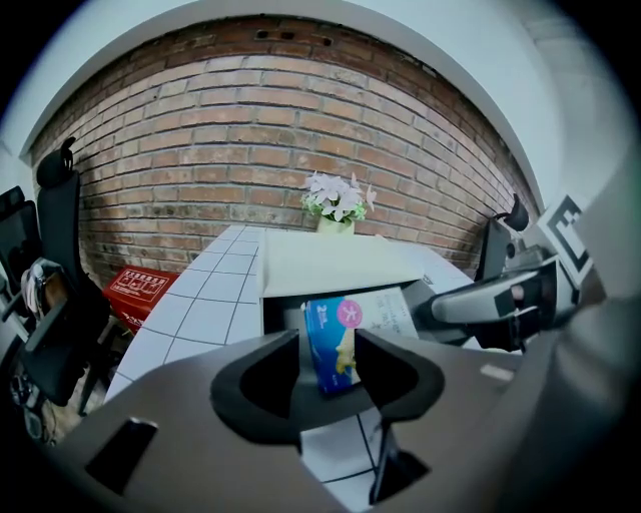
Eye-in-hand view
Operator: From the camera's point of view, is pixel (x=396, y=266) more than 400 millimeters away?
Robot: no
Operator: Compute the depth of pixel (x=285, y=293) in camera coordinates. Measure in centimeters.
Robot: ~14 centimeters
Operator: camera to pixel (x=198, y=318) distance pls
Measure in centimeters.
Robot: ~16 centimeters
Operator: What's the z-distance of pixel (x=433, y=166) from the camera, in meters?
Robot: ~0.45 meters
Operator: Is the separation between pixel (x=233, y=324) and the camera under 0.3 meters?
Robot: yes
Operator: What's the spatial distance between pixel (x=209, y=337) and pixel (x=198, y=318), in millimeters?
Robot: ~36 millimeters
